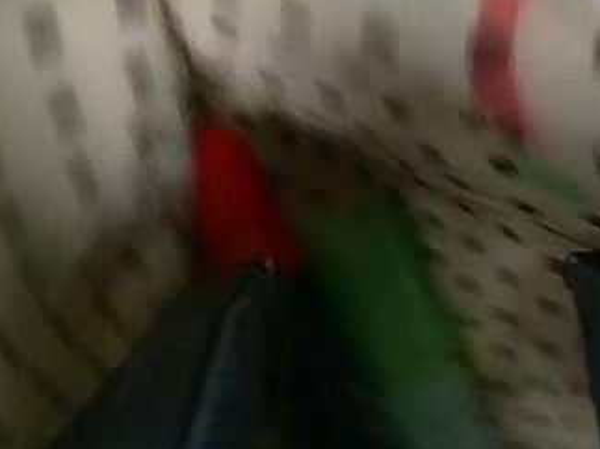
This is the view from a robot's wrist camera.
The distance between the lens and point (x=556, y=229) is 95 mm.
Point (x=129, y=305) sits 103 mm from the camera.
The distance separating point (x=599, y=401) and point (x=155, y=60) is roughly 72 mm.
Point (x=166, y=156) sits 107 mm from the camera.
Point (x=599, y=401) sits 85 mm from the camera.
